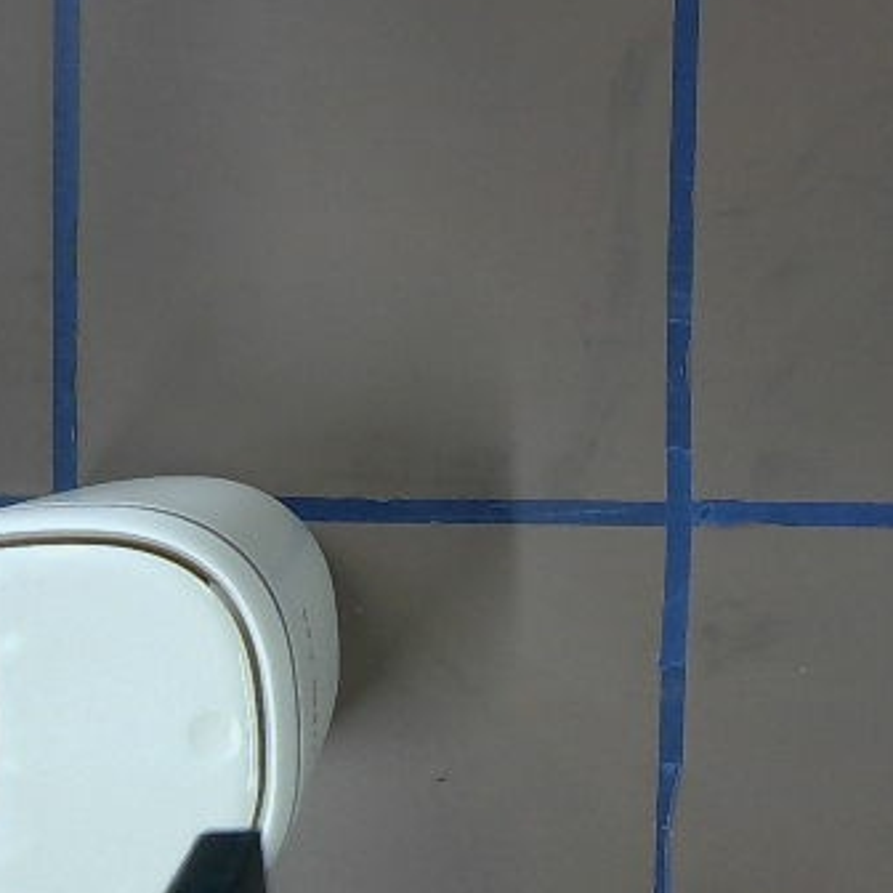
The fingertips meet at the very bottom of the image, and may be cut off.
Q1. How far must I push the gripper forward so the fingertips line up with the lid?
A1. 19.4 cm

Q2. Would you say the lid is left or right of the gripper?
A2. left

